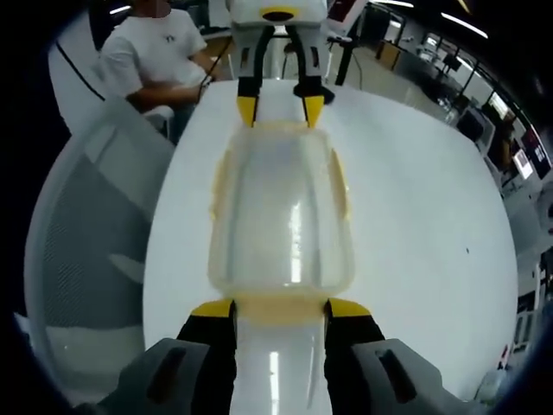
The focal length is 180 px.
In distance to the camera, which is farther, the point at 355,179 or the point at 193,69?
the point at 193,69

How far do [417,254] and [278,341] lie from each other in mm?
239

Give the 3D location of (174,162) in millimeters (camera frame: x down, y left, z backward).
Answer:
(-87, 180, -266)

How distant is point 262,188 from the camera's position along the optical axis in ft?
0.643

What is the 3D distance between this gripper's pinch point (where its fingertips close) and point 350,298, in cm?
11.5

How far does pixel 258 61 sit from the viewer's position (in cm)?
14.2

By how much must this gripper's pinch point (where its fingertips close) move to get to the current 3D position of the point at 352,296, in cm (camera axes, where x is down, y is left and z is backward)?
(4.9, -7.9, -7.0)

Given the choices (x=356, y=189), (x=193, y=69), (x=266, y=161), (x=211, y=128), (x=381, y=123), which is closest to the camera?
(x=266, y=161)

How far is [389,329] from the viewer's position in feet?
0.580

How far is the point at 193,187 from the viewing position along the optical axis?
0.248 metres

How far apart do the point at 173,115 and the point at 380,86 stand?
3.041 metres

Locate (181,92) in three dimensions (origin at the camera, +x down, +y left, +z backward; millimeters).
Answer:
(-466, 383, -521)

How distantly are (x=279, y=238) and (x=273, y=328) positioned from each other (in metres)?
0.108

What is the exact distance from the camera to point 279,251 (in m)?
0.172

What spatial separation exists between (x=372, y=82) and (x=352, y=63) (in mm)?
485

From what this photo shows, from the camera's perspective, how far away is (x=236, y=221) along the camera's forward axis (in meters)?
0.185

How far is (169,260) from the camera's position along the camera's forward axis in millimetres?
201

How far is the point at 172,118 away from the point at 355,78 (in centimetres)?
240.0

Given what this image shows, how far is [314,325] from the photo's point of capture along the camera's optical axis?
176mm

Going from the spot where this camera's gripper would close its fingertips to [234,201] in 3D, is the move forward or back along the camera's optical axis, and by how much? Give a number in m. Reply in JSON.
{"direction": "forward", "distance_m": 0.065}

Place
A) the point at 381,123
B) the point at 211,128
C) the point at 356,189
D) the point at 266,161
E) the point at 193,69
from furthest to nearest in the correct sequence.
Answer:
the point at 193,69 → the point at 381,123 → the point at 211,128 → the point at 356,189 → the point at 266,161

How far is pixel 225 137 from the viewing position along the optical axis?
0.961 ft

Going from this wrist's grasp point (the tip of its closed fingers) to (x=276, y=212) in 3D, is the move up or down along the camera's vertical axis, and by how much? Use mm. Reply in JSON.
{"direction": "up", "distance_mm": 56}

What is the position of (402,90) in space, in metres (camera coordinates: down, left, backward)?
(-2.248, -2.243, -2.213)

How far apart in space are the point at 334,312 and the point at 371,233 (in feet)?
0.589

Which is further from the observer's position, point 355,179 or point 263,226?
point 355,179

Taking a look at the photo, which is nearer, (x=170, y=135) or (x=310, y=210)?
(x=310, y=210)
